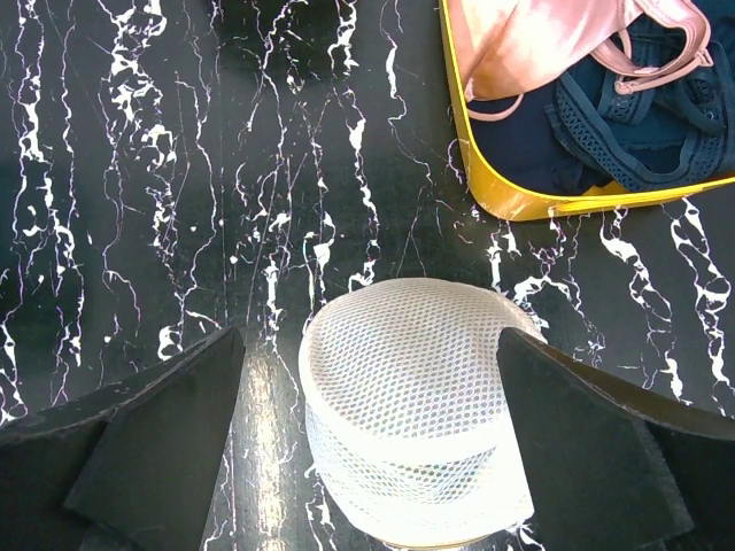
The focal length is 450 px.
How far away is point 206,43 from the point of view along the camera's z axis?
0.43 m

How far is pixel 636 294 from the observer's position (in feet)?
1.17

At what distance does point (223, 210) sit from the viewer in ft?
1.32

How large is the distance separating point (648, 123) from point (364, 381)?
272 millimetres

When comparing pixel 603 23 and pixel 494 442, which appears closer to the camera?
pixel 494 442

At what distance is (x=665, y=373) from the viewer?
34.7 cm

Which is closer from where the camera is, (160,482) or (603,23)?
(160,482)

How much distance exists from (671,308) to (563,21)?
23.0cm

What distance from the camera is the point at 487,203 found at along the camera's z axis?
1.111 feet

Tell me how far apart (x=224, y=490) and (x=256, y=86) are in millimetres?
359

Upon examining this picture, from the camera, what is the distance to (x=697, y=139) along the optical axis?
304 millimetres

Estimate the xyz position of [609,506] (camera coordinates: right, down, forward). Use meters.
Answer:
(0.042, 0.040, 0.079)

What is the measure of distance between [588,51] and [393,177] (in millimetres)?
169

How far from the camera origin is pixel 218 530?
37.2 centimetres

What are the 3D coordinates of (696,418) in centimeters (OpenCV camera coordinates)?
(5.4, 2.3, 7.4)

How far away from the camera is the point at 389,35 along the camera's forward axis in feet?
1.33

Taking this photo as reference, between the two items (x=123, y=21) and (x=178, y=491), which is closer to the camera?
(x=178, y=491)
